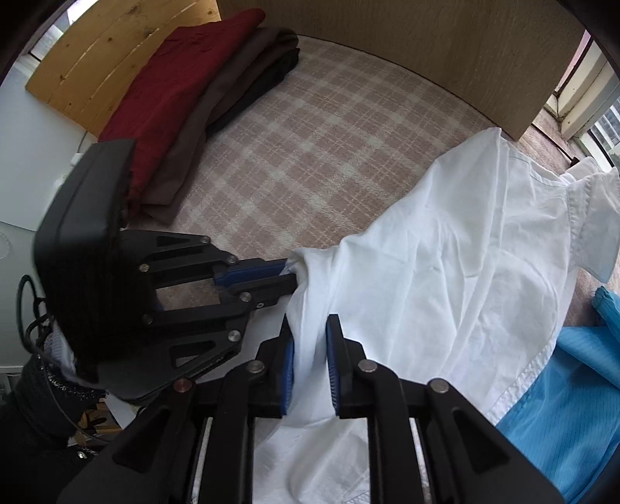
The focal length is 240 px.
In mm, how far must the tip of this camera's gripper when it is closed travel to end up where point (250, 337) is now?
47

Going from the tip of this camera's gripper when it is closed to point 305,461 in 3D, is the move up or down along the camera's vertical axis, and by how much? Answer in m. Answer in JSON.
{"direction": "down", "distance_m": 0.113}

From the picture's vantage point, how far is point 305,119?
0.674 ft

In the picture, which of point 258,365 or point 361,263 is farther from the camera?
point 361,263

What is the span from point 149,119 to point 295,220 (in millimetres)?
187

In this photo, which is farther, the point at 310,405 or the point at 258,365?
the point at 310,405

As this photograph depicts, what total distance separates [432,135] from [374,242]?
13.2 cm

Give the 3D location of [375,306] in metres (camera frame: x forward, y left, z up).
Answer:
(0.138, -0.039, -0.029)

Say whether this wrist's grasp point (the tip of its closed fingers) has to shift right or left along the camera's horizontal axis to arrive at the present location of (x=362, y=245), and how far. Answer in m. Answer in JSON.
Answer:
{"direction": "right", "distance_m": 0.030}

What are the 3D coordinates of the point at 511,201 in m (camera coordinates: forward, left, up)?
(0.137, -0.162, 0.045)

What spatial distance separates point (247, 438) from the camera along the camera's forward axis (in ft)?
0.159

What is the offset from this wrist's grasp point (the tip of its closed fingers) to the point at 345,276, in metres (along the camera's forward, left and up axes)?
(0.004, -0.018, 0.026)

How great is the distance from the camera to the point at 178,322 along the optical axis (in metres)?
0.094

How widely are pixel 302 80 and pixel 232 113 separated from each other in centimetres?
9.0

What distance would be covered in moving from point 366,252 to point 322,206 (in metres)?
0.067

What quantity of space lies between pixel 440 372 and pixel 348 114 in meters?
0.231

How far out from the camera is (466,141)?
15.3 centimetres

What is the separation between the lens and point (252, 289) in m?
0.124

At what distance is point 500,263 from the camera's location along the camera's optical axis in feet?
0.446

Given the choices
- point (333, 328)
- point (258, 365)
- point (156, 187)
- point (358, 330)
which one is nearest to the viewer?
point (258, 365)

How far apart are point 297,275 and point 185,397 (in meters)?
0.089

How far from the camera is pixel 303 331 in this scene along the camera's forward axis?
0.110 meters

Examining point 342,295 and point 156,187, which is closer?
point 342,295

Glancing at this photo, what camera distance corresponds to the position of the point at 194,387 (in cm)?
6.6

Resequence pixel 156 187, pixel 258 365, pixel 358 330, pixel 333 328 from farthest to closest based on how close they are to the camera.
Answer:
1. pixel 156 187
2. pixel 358 330
3. pixel 333 328
4. pixel 258 365

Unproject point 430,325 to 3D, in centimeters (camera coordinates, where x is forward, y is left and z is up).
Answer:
(13.7, -7.8, -4.4)

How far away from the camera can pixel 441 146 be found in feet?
0.572
